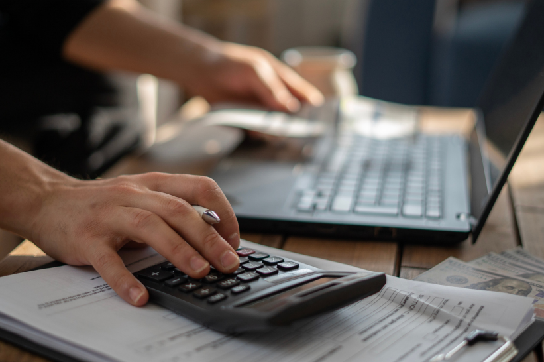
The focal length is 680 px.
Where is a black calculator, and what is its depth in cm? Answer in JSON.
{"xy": [258, 292], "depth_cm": 44.3}
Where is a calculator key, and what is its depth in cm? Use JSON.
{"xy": [155, 274], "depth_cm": 47.7}
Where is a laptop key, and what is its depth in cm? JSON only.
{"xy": [377, 209], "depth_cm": 58.6}
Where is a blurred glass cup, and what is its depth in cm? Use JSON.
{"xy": [325, 68], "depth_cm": 91.7}
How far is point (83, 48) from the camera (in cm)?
91.0
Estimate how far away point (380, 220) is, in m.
0.573
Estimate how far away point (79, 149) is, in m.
0.859
